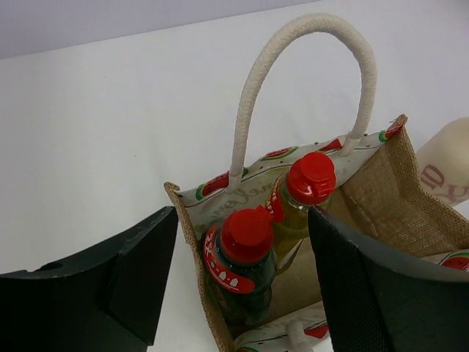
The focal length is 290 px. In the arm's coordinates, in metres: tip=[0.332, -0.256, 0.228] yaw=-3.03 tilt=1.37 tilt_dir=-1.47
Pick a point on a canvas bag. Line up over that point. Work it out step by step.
Canvas bag: at (379, 198)
Spot straight below the gripper: (239, 217)
Error right in the image ~ 0.143 m
Error up in the image ~ 0.064 m
Image right, in the arm's axes = (cos(yaw), sin(yaw)) = (cos(-3.03), sin(-3.03)) = (-0.994, -0.111)
Image up, in the arm's axes = (-sin(yaw), cos(yaw)) = (0.111, -0.994)
Move = error right * image right + error up * image up = 0.143 * (-0.994, -0.111) + 0.064 * (0.111, -0.994) = (-0.135, -0.079) m
Goal = tip + move = (0.332, -0.256) + (-0.135, -0.079) = (0.197, -0.335) m
Distance to move = sqrt((-0.135)**2 + (-0.079)**2) = 0.156 m
Lined up already (within 0.02 m)? 0.156 >= 0.02, so no
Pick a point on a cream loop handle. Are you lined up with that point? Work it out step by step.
Cream loop handle: at (321, 22)
Spot straight below the gripper: (239, 217)
Error right in the image ~ 0.043 m
Error up in the image ~ 0.096 m
Image right, in the arm's axes = (cos(yaw), sin(yaw)) = (cos(-3.03), sin(-3.03)) = (-0.994, -0.111)
Image up, in the arm's axes = (-sin(yaw), cos(yaw)) = (0.111, -0.994)
Move = error right * image right + error up * image up = 0.043 * (-0.994, -0.111) + 0.096 * (0.111, -0.994) = (-0.032, -0.100) m
Goal = tip + move = (0.332, -0.256) + (-0.032, -0.100) = (0.300, -0.356) m
Distance to move = sqrt((-0.032)**2 + (-0.100)**2) = 0.105 m
Lined up (within 0.02 m)? 0.105 >= 0.02, so no
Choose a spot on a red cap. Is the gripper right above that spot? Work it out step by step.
Red cap: at (311, 176)
Spot straight below the gripper: (239, 217)
Error right in the image ~ 0.042 m
Error up in the image ~ 0.026 m
Image right, in the arm's axes = (cos(yaw), sin(yaw)) = (cos(-3.03), sin(-3.03)) = (-0.994, -0.111)
Image up, in the arm's axes = (-sin(yaw), cos(yaw)) = (0.111, -0.994)
Move = error right * image right + error up * image up = 0.042 * (-0.994, -0.111) + 0.026 * (0.111, -0.994) = (-0.039, -0.031) m
Goal = tip + move = (0.332, -0.256) + (-0.039, -0.031) = (0.293, -0.287) m
Distance to move = sqrt((-0.039)**2 + (-0.031)**2) = 0.050 m
Lined up (within 0.02 m)? 0.050 >= 0.02, so no
